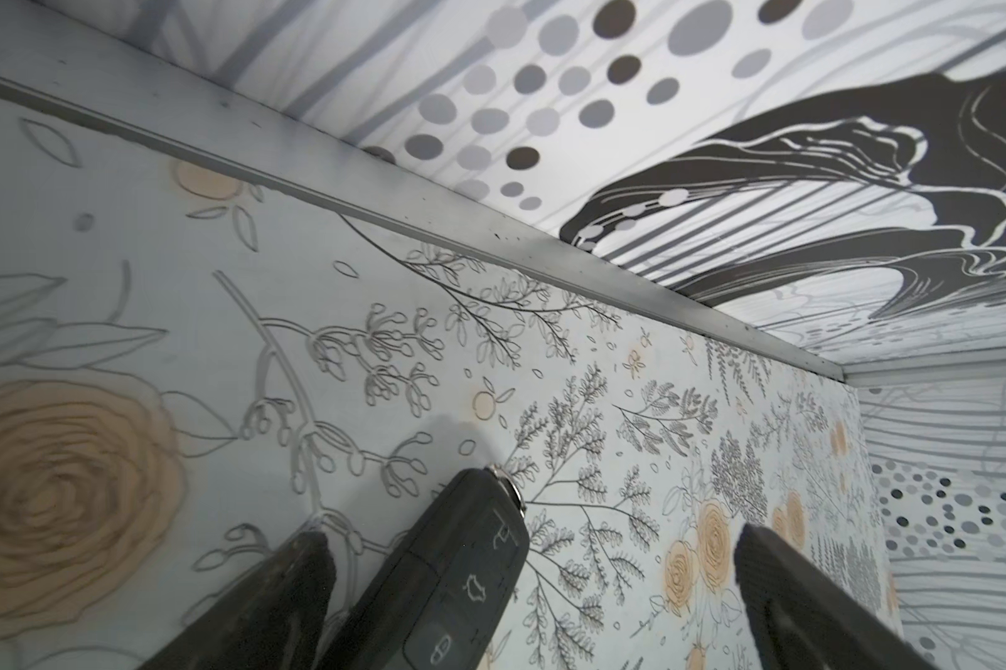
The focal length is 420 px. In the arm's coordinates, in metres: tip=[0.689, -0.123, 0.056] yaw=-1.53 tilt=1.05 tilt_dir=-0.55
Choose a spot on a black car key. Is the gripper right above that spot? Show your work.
Black car key: pixel (457, 585)
Going straight down, the gripper lands at: (430, 528)
Gap right in the picture: about -0.001 m
Gap up in the picture: about -0.011 m
Picture right, in the arm's axes = (cos(yaw), sin(yaw)) = (cos(-1.53), sin(-1.53)) = (0.041, -0.999)
Picture up, in the arm's axes = (-sin(yaw), cos(yaw)) = (0.999, 0.041)
Move = gap right * picture right + gap up * picture up = -0.001 * (0.041, -0.999) + (-0.011) * (0.999, 0.041) = (-0.011, 0.001) m
Target = tip + move = (0.689, -0.123) + (-0.011, 0.001) = (0.678, -0.122) m
Length of the move = sqrt((-0.011)^2 + 0.001^2) = 0.011 m
Lined up (within 0.02 m)? 0.011 < 0.02, so yes
